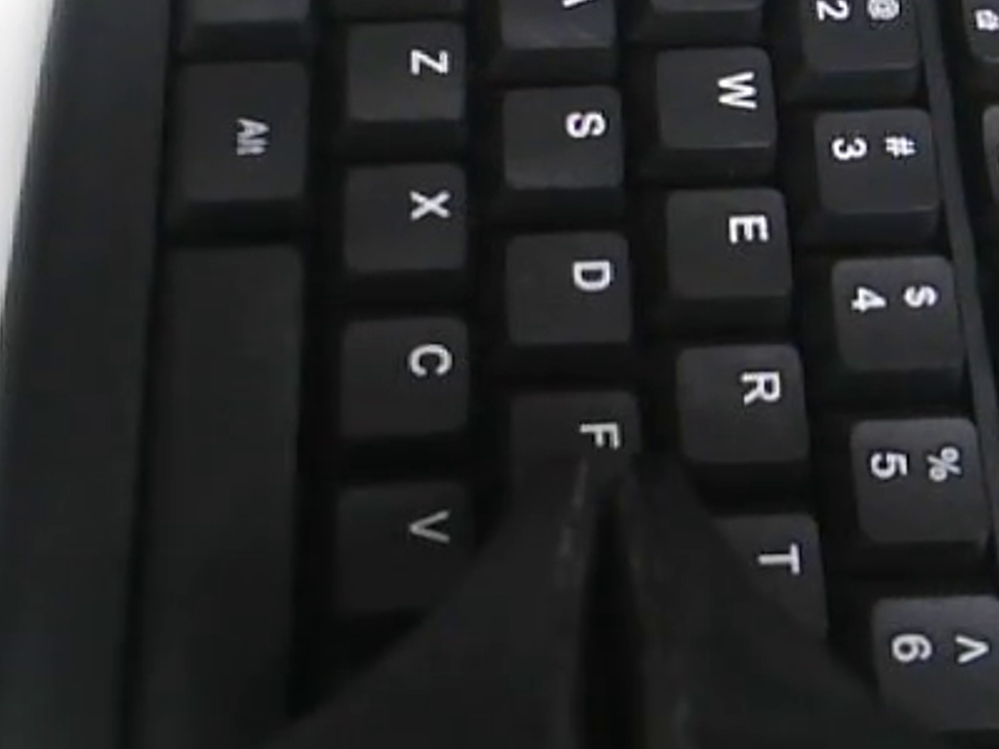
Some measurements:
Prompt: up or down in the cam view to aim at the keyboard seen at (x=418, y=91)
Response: up

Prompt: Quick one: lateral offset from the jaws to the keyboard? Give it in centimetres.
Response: 2.2 cm to the left

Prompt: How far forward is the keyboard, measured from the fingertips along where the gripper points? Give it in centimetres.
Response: 4.8 cm

